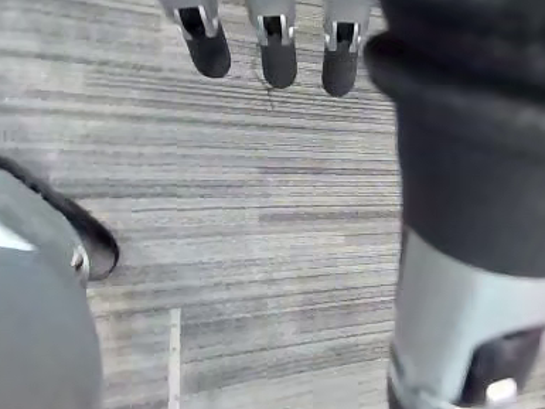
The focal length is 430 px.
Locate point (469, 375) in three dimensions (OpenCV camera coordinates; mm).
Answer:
(33, 29, 72)

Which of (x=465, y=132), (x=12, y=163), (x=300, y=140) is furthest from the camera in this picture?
(x=300, y=140)

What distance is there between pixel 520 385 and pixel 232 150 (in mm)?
516

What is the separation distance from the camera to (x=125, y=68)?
1.735 ft

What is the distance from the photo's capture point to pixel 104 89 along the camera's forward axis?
0.52m

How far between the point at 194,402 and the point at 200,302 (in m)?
0.12

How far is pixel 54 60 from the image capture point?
1.666 ft

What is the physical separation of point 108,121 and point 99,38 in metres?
0.10

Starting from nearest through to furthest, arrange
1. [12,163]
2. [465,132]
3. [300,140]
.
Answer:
[465,132] → [12,163] → [300,140]

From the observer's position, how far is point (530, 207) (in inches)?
2.09

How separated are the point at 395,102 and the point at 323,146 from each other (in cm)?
55.8

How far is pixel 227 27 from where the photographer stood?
0.56 m

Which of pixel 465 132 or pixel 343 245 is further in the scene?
pixel 343 245

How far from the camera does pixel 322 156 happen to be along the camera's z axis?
2.002ft

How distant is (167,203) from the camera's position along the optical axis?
549 mm

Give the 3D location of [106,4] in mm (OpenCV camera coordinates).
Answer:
(-197, -240, 522)

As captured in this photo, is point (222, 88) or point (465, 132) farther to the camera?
point (222, 88)

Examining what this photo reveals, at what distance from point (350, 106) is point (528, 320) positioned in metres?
0.59

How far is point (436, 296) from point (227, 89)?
535 mm

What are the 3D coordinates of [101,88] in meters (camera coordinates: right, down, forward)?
(-0.200, -0.138, 0.523)

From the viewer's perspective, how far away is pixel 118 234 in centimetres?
53.4

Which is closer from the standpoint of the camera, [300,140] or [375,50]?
[375,50]

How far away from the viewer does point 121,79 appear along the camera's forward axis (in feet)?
1.73
